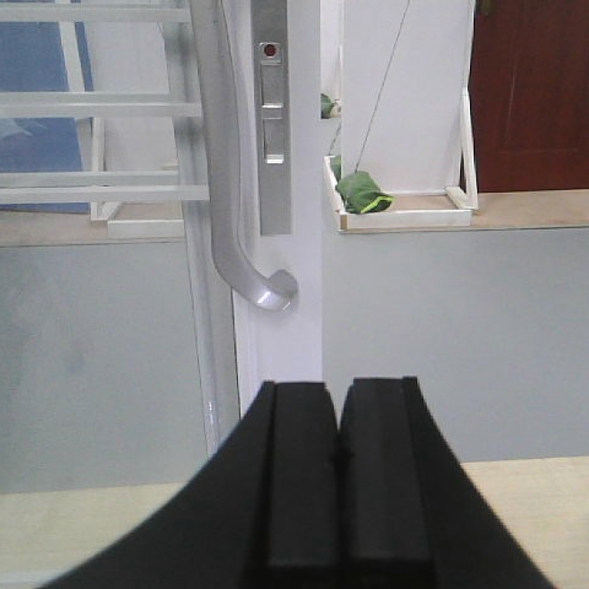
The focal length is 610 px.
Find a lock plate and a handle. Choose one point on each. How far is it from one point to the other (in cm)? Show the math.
Lock plate: pixel (274, 117), depth ≈ 46.8 cm
Handle: pixel (222, 221), depth ≈ 44.9 cm
Offset across the image ≈ 9.0 cm
Depth offset = 46.8 − 44.9 = 1.9 cm
Distance = √(offset across the image² + depth offset²) = √(9.0² + 1.9²) = 9.2 cm
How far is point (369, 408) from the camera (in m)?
0.10
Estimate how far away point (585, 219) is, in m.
2.76
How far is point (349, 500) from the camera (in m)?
0.08
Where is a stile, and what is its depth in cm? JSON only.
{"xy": [303, 282], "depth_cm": 53.0}
